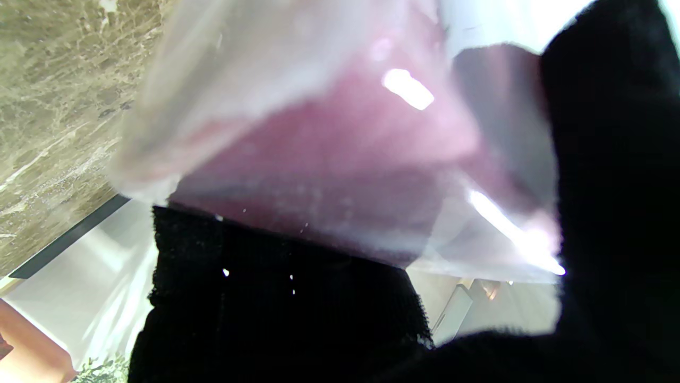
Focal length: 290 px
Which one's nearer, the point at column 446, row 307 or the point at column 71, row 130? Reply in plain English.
The point at column 71, row 130 is nearer.
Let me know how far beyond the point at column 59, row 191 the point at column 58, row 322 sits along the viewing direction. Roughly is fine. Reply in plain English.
14 centimeters farther.
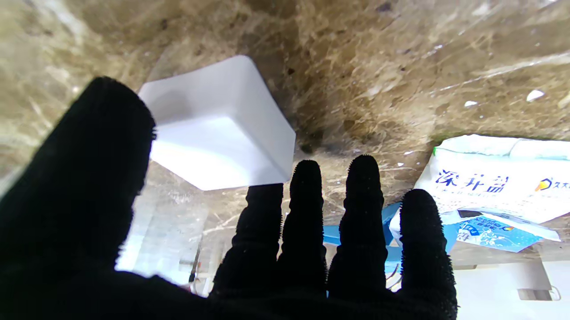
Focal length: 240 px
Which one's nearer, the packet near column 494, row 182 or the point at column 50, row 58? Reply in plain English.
The point at column 50, row 58 is nearer.
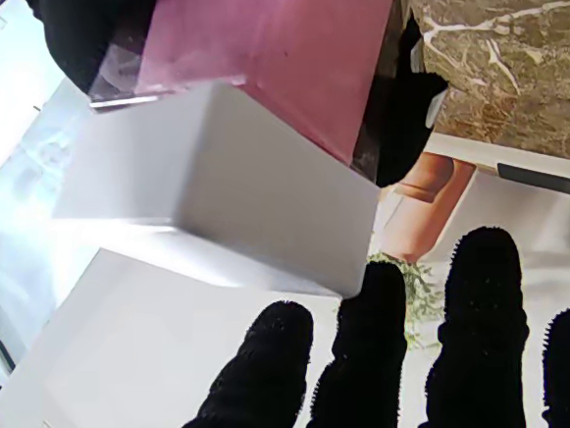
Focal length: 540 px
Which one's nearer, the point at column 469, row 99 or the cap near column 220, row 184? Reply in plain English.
The cap near column 220, row 184 is nearer.
